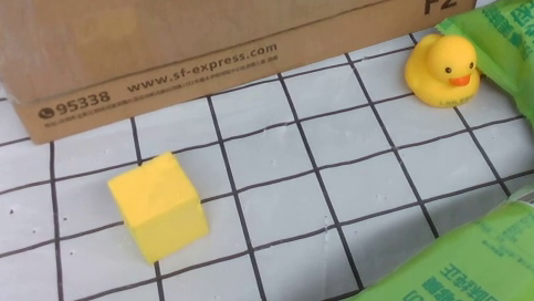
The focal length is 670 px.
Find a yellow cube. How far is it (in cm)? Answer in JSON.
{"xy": [157, 199], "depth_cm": 33.3}
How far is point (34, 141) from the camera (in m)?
0.399
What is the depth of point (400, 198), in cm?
37.2
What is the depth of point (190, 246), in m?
0.355
